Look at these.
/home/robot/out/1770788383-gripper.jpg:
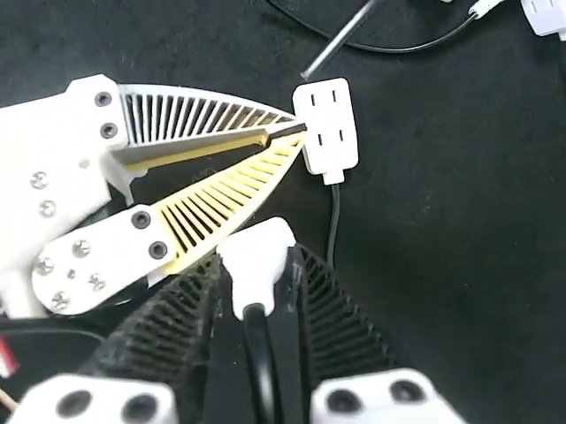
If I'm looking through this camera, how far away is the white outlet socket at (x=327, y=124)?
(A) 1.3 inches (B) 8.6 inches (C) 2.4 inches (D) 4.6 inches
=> (B)
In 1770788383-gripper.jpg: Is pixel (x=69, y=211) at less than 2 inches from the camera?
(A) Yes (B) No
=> (B)
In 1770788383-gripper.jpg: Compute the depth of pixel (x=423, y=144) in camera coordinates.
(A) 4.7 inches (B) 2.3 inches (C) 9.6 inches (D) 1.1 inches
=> (C)
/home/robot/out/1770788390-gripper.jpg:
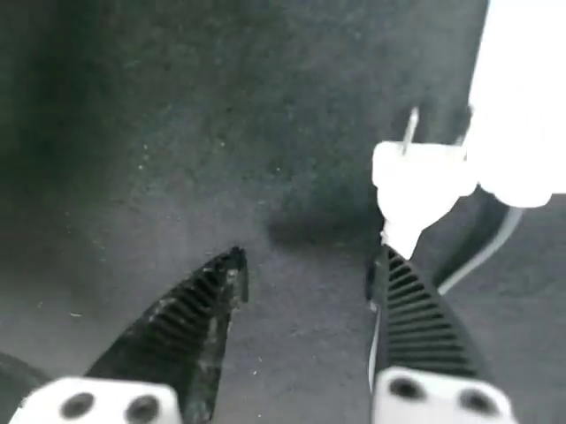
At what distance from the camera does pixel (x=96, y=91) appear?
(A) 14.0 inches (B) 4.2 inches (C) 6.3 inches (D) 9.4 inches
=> (B)
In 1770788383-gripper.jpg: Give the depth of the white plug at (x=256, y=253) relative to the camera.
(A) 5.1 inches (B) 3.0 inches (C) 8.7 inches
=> (A)
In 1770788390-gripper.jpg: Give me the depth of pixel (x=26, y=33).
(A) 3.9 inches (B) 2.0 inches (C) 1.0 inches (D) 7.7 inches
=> (A)
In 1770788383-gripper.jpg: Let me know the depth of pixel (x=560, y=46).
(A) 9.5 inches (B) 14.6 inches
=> (A)
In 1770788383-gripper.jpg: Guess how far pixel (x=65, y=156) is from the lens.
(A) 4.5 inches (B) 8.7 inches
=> (A)
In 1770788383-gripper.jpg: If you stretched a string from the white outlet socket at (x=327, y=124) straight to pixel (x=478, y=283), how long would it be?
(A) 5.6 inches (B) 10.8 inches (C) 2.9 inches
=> (A)
